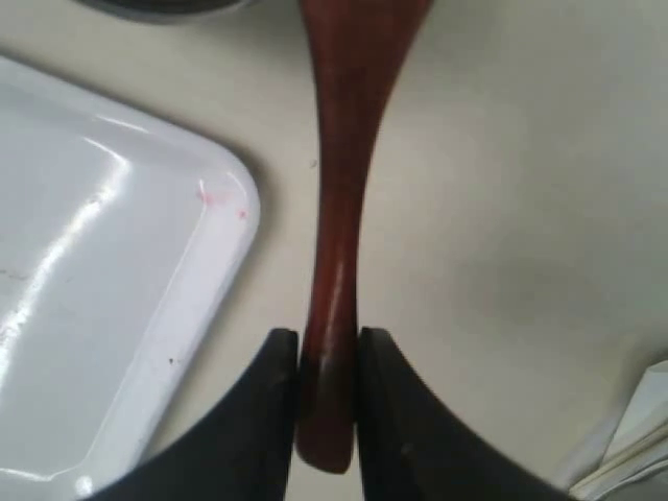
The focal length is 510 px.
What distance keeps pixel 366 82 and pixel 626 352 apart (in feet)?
1.107

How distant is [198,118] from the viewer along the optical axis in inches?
7.15

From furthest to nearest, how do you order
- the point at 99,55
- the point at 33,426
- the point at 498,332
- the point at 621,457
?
the point at 621,457, the point at 498,332, the point at 33,426, the point at 99,55

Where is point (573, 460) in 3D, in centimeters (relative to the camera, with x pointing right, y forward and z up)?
(18.1, 39.1, -17.5)

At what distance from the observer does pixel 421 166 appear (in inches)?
8.76

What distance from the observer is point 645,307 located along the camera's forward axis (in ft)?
1.071

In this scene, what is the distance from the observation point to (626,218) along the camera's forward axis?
281mm

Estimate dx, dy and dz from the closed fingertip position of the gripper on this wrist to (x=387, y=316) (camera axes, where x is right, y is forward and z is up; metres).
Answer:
(0.028, 0.139, -0.012)

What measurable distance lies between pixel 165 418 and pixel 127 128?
0.463ft

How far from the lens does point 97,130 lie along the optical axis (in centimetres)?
17.0

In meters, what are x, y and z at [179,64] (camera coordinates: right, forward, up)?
(-0.051, 0.171, 0.055)

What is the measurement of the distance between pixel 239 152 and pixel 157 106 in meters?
0.033

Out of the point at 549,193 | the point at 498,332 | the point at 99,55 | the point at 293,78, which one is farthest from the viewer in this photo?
the point at 498,332

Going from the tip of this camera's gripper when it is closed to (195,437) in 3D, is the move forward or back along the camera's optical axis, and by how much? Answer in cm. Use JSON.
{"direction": "back", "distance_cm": 4.7}

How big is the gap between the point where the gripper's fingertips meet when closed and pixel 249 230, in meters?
0.090

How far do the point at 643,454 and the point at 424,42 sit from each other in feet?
1.220

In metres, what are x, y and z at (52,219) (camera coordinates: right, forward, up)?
(-0.098, 0.182, 0.003)

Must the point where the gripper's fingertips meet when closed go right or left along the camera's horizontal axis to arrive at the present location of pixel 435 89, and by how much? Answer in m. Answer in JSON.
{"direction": "right", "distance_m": 0.042}

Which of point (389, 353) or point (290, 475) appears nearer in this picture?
point (389, 353)

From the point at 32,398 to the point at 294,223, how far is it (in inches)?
5.05

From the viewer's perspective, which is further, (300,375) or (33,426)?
(33,426)

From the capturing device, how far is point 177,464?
0.216ft

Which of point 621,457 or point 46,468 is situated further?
point 621,457

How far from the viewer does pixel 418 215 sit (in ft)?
0.770

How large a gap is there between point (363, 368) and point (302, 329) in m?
0.147

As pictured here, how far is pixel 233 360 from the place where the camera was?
0.239 m

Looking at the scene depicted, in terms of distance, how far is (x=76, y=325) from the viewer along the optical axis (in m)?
0.203
